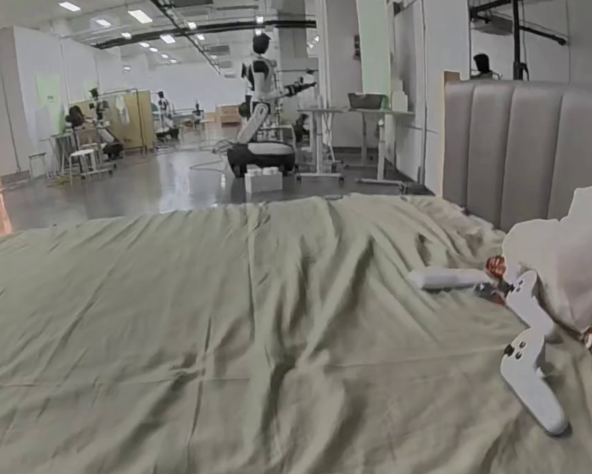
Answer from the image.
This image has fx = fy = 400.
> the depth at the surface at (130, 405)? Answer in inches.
13.5 inches
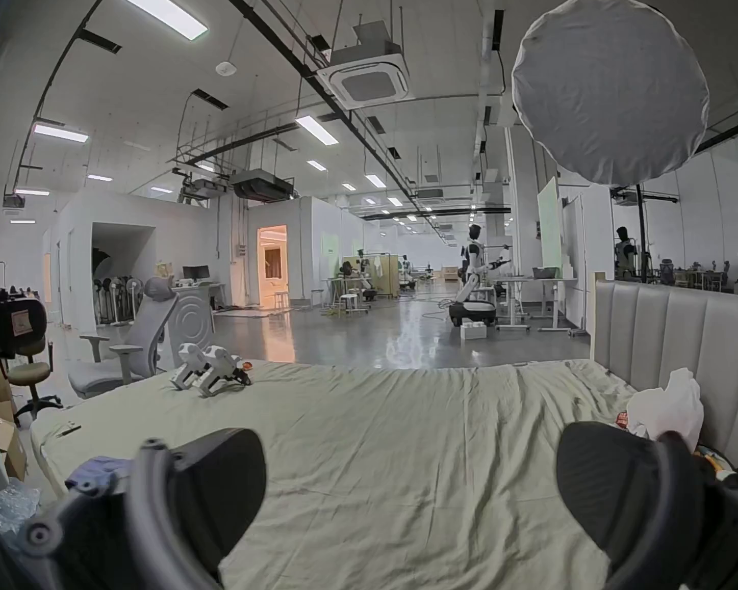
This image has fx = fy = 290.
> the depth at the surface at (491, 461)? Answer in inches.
20.6 inches
